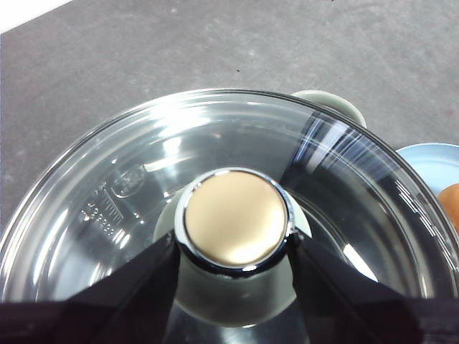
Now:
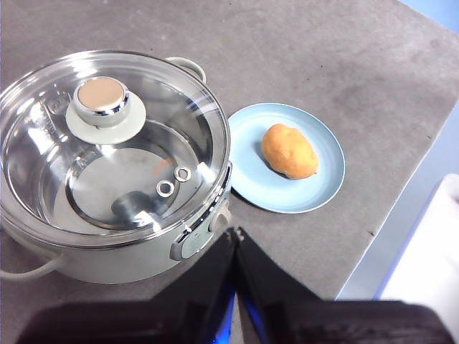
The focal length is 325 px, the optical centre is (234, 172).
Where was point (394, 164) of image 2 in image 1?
out of view
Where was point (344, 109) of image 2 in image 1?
out of view
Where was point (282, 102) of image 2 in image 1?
[435, 136]
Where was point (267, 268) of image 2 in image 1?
on the gripper
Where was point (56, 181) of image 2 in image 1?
hidden
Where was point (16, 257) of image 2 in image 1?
out of view
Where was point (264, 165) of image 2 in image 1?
hidden
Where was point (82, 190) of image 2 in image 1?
hidden
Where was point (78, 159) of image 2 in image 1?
hidden
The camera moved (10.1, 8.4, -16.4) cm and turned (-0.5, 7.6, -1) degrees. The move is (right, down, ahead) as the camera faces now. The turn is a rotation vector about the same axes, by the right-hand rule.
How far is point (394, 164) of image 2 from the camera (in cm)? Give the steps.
Match in image 1: out of view, so can't triangulate
Depth by eye ≈ 54.8 cm
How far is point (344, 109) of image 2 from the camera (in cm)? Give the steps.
Match in image 1: out of view, so can't triangulate
Depth by eye ≈ 59.8 cm
